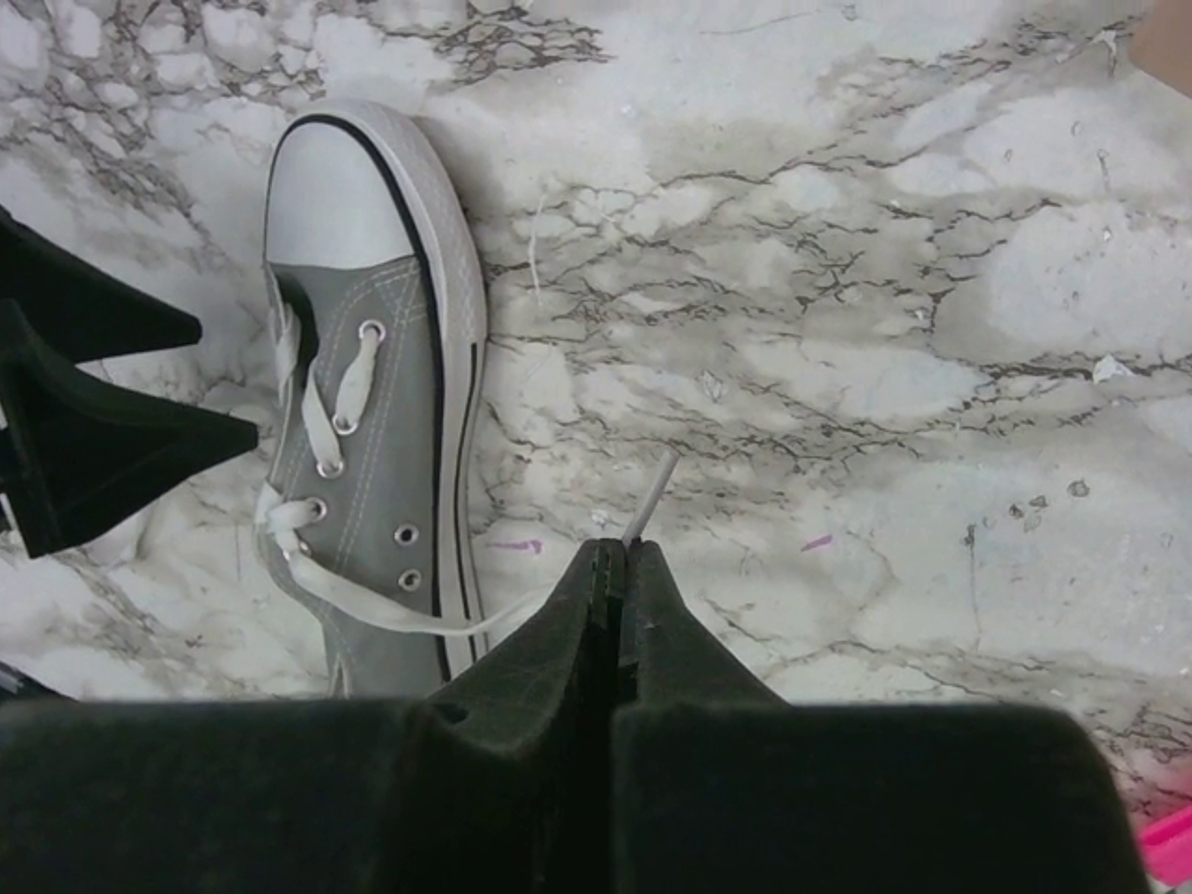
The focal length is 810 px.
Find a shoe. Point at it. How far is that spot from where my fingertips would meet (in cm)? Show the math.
Where the fingertips would meet: at (628, 554), depth ~ 14.9 cm
Shoe: at (369, 252), depth ~ 27.3 cm
Forward = object depth - fingertip depth = 27.3 - 14.9 = 12.4 cm
Right of the fingertips ~ -9.2 cm
Down from the fingertips ~ -8.6 cm
Distance = sqrt(forward**2 + right**2 + down**2) = sqrt(12.4**2 + (-9.2)**2 + (-8.6)**2) = 17.7 cm
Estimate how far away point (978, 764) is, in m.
0.032
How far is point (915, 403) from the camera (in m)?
0.260
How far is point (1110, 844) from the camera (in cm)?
3.0
